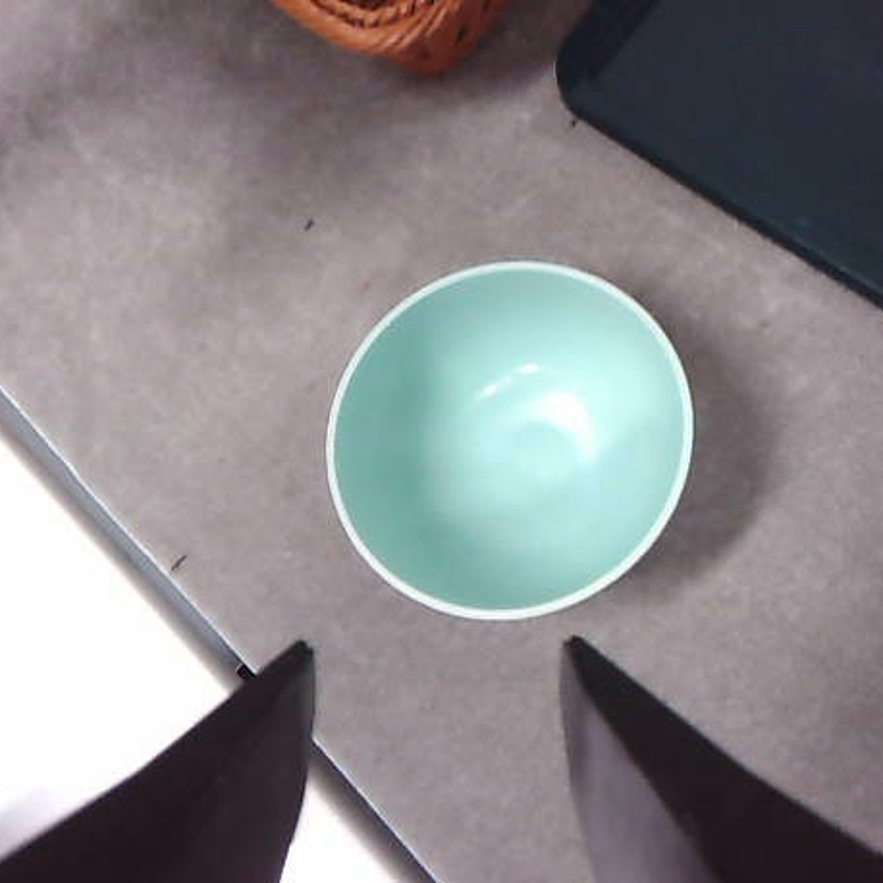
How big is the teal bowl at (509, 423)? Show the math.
Actual span: about 11.4 cm
Edges: (328, 440), (691, 440)
Span in the image = 691 - 328 = 363 px
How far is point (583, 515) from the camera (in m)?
0.310
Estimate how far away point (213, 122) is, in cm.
42.2
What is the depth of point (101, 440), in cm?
39.1
